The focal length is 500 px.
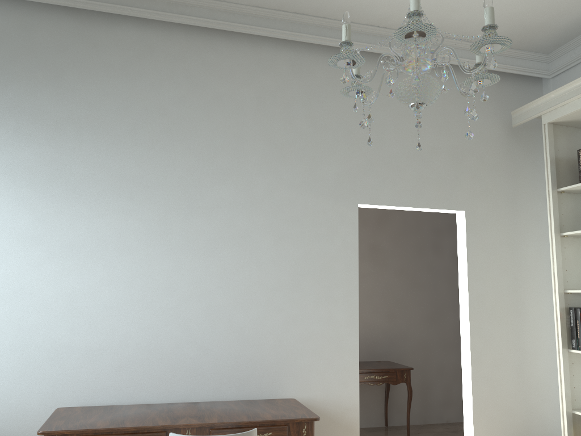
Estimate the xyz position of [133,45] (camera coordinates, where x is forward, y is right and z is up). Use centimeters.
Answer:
(344, -108, 118)

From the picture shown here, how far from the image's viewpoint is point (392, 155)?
12.6 feet

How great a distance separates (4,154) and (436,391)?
4645 millimetres

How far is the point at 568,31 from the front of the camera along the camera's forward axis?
3.82m

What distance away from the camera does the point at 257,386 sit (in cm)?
334

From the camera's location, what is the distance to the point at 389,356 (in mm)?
5331

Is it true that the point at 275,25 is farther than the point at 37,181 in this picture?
Yes

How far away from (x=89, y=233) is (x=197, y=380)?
1.17m

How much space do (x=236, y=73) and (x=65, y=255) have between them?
5.57 feet

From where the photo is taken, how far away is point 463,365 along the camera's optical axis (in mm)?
3855

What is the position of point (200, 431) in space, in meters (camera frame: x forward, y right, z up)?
(2.62, -0.47, -1.11)

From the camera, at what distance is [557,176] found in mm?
3734

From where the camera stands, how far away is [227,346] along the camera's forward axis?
332cm

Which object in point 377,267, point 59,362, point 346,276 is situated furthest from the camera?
point 377,267

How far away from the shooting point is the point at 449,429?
202 inches

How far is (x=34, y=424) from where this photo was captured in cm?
297

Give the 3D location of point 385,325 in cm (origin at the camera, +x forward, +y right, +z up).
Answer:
(537, 101, -114)

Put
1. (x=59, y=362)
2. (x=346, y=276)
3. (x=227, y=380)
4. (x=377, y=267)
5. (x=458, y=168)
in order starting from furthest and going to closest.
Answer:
(x=377, y=267), (x=458, y=168), (x=346, y=276), (x=227, y=380), (x=59, y=362)

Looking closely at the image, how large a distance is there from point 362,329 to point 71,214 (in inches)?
128

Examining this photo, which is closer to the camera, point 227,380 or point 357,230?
point 227,380

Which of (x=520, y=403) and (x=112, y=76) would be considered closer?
(x=112, y=76)

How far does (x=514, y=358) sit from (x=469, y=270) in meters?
0.76

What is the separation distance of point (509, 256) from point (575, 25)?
180 cm
